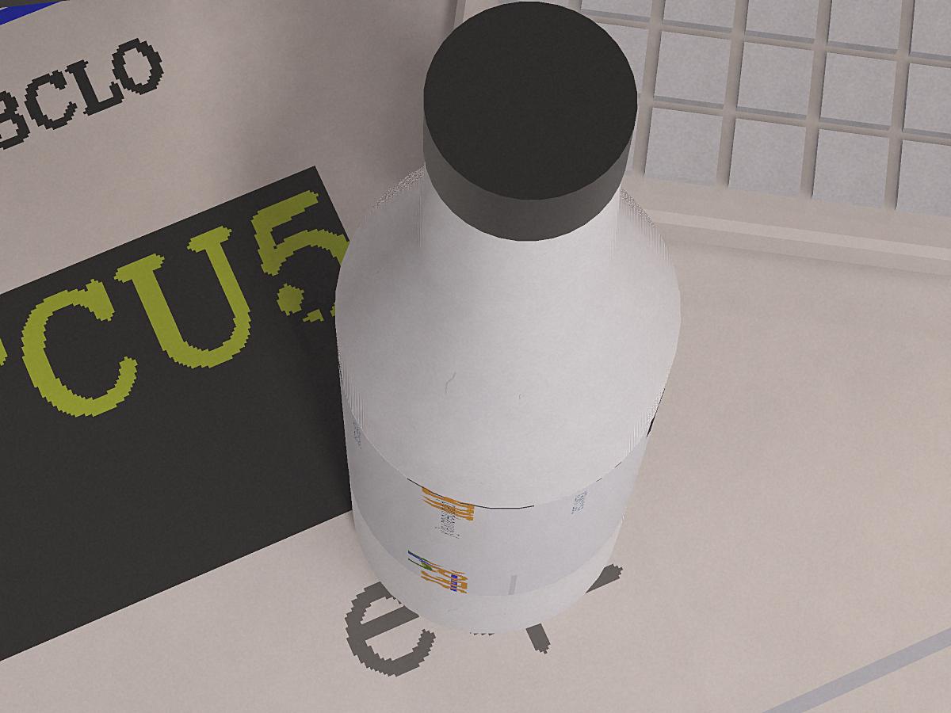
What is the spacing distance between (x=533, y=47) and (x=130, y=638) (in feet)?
0.811

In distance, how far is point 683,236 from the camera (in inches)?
23.91

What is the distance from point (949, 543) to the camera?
593mm

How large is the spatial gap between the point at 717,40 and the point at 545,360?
0.657ft

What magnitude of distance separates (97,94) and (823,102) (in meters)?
0.168

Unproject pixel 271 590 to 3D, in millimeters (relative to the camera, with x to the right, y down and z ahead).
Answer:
(-45, 52, 586)

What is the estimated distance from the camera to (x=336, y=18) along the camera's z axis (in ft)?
2.056

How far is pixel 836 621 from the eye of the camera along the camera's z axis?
587mm

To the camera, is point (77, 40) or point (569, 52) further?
point (77, 40)

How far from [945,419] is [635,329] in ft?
0.594

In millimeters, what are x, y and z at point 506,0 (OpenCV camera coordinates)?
(7, -82, 612)

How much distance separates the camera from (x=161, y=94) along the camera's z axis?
24.42 inches

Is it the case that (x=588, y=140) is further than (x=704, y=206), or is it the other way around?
(x=704, y=206)

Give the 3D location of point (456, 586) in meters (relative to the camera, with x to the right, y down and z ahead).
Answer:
(-0.004, 0.047, 0.542)

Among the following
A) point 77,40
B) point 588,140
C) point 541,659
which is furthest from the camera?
point 77,40

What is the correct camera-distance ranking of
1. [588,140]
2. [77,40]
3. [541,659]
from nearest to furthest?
[588,140] < [541,659] < [77,40]

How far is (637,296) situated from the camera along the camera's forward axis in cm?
43.7

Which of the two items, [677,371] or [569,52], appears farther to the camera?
[677,371]

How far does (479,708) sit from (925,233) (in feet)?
0.479

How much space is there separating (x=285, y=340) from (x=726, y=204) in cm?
10.4

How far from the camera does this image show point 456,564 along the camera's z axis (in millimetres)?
522

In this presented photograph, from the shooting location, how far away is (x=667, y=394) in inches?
23.67

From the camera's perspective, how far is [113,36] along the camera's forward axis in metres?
0.624
